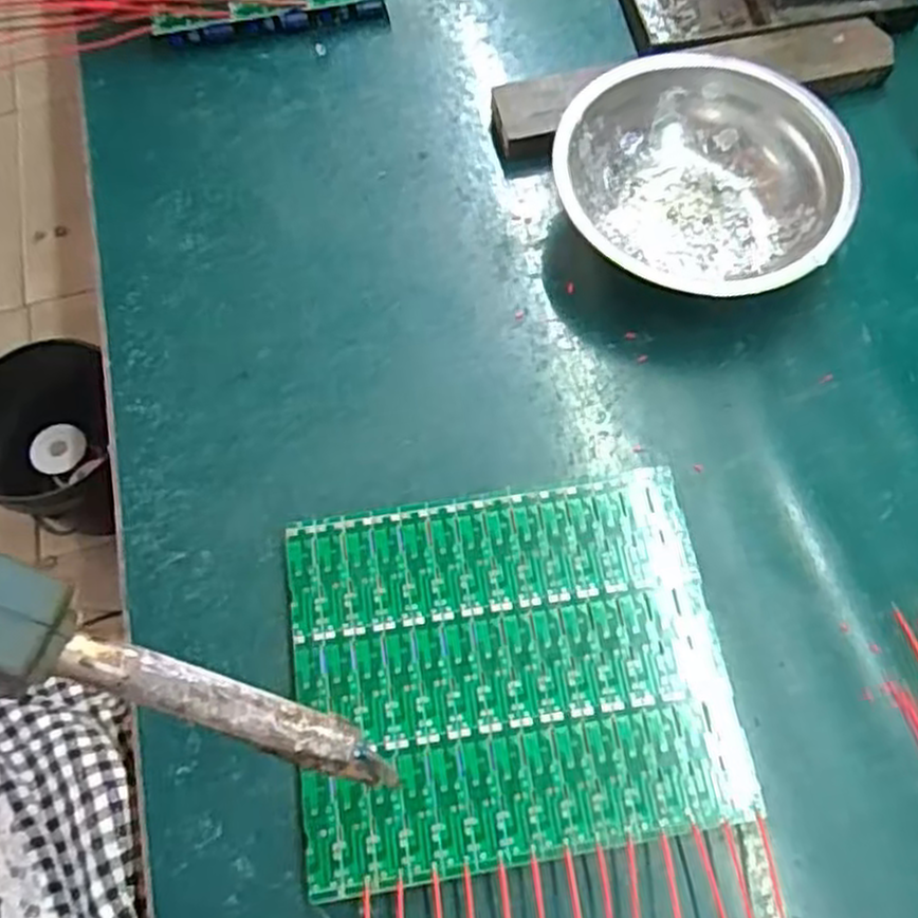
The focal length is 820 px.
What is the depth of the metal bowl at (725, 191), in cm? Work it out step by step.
Edge pixels: (552, 175), (862, 175)
Physical span ≈ 14.2 cm
Apparent span = 862 - 552 = 310 px
Distance from the camera = focal length * physical span / apparent span = 820 * 14.2 / 310 = 37.6 cm
